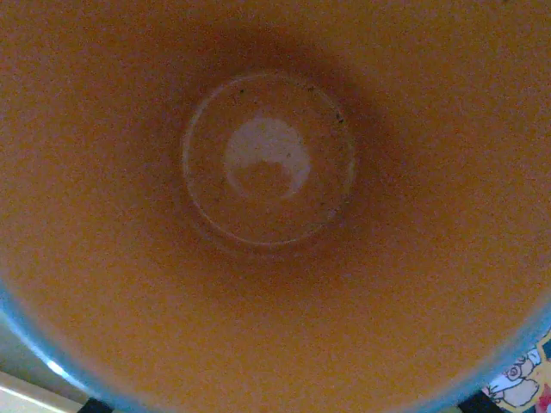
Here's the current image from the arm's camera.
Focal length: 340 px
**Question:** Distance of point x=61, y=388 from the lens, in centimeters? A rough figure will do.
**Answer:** 16 centimeters, roughly.

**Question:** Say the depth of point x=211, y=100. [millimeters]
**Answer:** Depth: 139 millimeters.

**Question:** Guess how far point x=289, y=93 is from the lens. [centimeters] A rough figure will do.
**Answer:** Close to 14 centimeters.

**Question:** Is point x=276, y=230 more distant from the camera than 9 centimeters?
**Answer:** yes

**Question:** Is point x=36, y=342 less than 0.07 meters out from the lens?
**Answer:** yes

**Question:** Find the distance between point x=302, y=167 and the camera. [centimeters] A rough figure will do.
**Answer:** Close to 15 centimeters.

